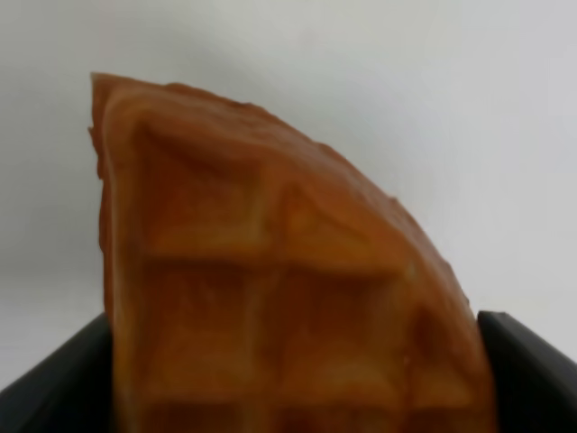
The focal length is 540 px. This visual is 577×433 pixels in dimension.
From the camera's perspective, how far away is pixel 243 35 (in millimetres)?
168

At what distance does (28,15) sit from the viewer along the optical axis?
159 millimetres

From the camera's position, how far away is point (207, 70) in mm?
167

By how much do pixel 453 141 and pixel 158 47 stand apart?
0.10 m

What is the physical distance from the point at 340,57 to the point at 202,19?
0.143ft

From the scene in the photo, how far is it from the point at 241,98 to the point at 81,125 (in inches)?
1.90

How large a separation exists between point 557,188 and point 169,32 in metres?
0.14

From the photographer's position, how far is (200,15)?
0.540 feet

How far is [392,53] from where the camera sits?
172 mm

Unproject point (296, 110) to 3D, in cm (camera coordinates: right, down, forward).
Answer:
(0.3, -3.4, 17.1)

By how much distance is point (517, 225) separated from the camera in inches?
7.14

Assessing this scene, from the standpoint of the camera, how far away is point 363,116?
6.83 inches

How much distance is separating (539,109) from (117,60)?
0.14 m

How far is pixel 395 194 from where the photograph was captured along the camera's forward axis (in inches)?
6.95

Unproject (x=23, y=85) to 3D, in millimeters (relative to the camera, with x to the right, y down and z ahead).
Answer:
(-76, -39, 159)

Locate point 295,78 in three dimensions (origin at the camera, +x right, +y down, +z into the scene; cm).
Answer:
(0.3, -4.4, 16.9)

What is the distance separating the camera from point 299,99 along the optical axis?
171 millimetres

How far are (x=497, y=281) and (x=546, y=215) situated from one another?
1.11 inches
